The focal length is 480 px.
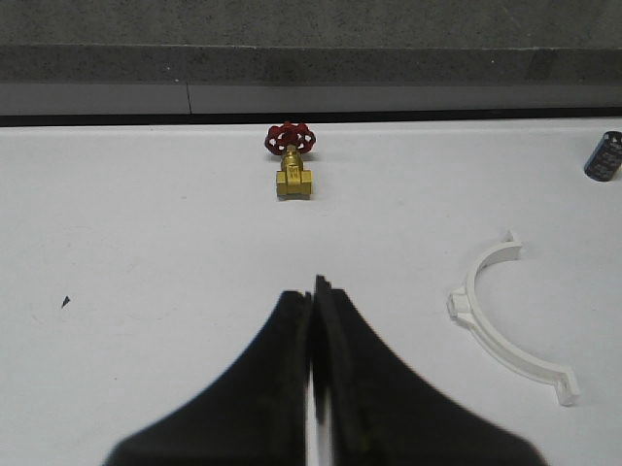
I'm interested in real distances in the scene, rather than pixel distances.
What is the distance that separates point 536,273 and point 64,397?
384mm

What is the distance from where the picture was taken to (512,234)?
0.431 m

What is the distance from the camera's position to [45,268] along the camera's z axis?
400 millimetres

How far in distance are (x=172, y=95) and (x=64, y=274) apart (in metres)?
0.226

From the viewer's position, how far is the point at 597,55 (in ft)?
1.715

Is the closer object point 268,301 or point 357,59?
point 268,301

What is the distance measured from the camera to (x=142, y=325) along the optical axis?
36.7 centimetres

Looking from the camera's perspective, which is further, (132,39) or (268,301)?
(132,39)

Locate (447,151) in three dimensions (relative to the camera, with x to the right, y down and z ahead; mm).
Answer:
(150, -66, 527)

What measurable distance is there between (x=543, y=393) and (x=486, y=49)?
1.102ft

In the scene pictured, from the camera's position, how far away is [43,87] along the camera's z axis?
50.2cm

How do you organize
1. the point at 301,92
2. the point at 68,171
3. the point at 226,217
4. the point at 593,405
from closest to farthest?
the point at 593,405 → the point at 226,217 → the point at 68,171 → the point at 301,92

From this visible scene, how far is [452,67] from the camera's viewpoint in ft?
1.690

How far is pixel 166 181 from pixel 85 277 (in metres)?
0.126

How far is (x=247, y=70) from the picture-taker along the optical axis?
506 mm

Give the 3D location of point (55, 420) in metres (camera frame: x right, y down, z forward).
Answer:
(-0.169, 0.138, 0.317)

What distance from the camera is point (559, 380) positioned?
1.127ft

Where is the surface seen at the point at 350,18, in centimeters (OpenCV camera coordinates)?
(4.2, -20.8, 51.8)

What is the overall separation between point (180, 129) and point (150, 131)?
0.032 m

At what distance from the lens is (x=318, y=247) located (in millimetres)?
431

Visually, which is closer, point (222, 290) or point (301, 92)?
point (222, 290)

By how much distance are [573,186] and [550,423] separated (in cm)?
26.0

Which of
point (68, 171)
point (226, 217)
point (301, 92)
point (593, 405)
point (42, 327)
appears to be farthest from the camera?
point (301, 92)
